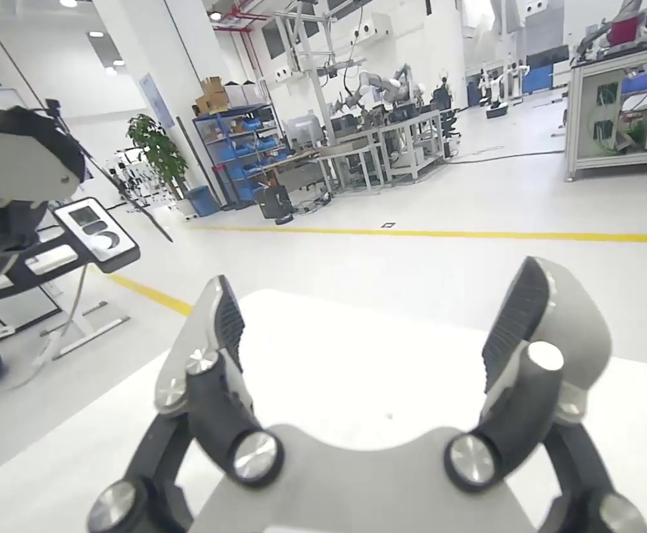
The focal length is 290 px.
Input: Give the depth of the spot at pixel column 413, row 130 relative to the camera. Use cm. Just the number.
Output: 368
Input: How far does the spot at pixel column 303, row 381 lie from the point of view of this shot? Use cm. Just the number.
Output: 47
Input: Which of these is closer to the viewer: the spot at pixel column 558, row 376 or the spot at pixel column 570, row 192?
Output: spot at pixel column 558, row 376
Input: Is the spot at pixel column 463, row 243 or the spot at pixel column 129, row 297 the nearer one?
Output: spot at pixel column 463, row 243
Input: How far does the camera sit from the spot at pixel column 316, row 72? Use cm. Just the number.
Output: 390
